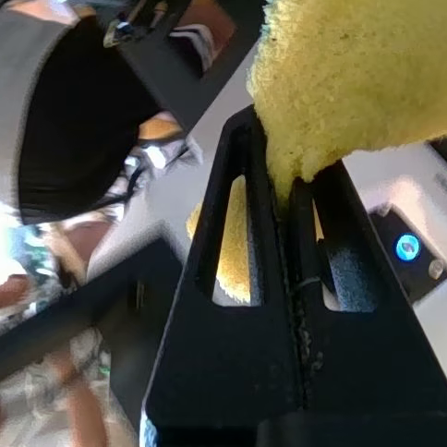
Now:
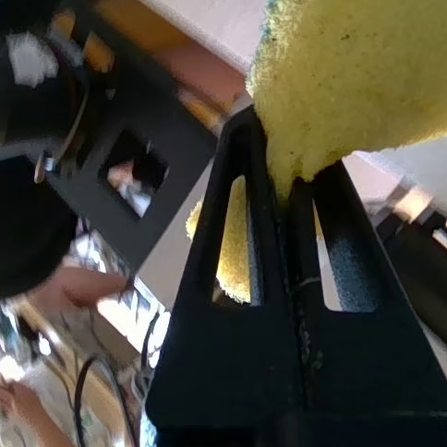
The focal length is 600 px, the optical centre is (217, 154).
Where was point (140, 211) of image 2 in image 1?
[203, 70]
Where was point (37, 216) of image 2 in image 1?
[92, 139]
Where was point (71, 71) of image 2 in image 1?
out of view
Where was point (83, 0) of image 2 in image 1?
out of view
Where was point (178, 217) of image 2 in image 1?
[239, 73]
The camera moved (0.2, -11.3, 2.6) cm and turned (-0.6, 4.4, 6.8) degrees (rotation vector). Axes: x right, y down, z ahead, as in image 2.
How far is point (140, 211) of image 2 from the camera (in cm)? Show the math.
Match in image 1: (203, 70)
Lens distortion: small
Without the rotation = (203, 70) rotated by (0.6, -4.4, -6.8) degrees = (146, 68)
Disparity in y = 68 − 211 = -143 px
Pixels from centre = 68 − 154 = -86 px
Depth = (focal length × move down − pixels from centre × move ahead) / disparity = (600 × (-11.3) − (-86) × 2.6) / (-143) = (-6780 − (-223.6)) / (-143) = -6556.4 / (-143) = 45.8 cm
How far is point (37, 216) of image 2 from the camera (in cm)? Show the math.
Match in image 1: (92, 139)
Lens distortion: small
Without the rotation = (92, 139) rotated by (0.6, -4.4, -6.8) degrees = (42, 150)
Disparity in y = 150 − 216 = -66 px
Pixels from centre = 150 − 154 = -4 px
Depth = (focal length × move down − pixels from centre × move ahead) / disparity = (600 × (-11.3) − (-4) × 2.6) / (-66) = (-6780 − (-10.4)) / (-66) = -6769.6 / (-66) = 102.6 cm
